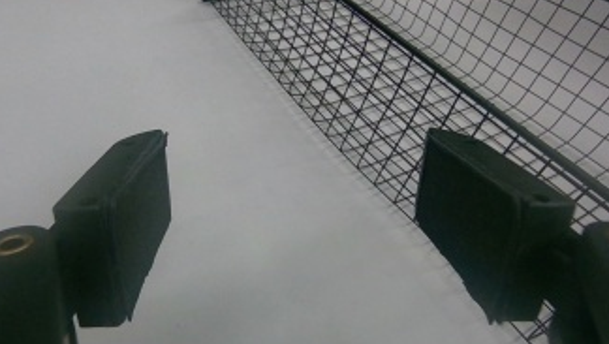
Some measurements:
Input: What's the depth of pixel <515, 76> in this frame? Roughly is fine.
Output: 34 cm.
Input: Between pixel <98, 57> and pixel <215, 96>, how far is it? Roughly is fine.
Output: 9 cm.
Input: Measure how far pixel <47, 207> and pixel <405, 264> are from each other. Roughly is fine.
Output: 17 cm.
